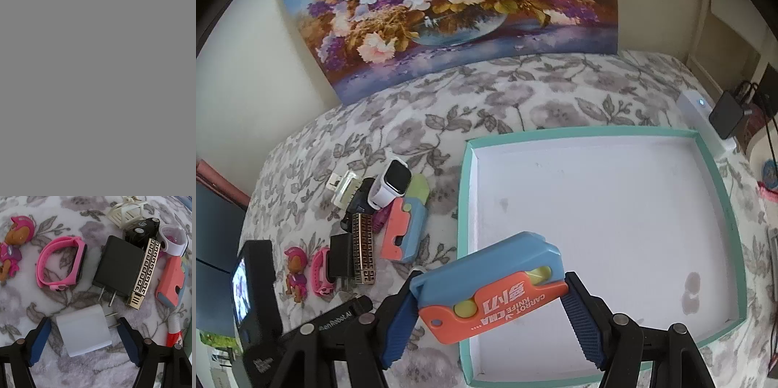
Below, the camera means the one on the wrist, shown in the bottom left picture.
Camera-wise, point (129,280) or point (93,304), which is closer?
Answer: point (129,280)
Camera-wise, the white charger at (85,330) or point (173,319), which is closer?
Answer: the white charger at (85,330)
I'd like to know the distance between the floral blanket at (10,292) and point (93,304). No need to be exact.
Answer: approx. 9 cm
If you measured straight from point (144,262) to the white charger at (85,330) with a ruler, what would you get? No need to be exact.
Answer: approx. 8 cm
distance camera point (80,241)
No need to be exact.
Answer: approx. 10 cm
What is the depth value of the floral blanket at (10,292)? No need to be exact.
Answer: approx. 10 cm
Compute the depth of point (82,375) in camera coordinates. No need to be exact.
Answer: approx. 9 cm
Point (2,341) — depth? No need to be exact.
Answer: approx. 9 cm
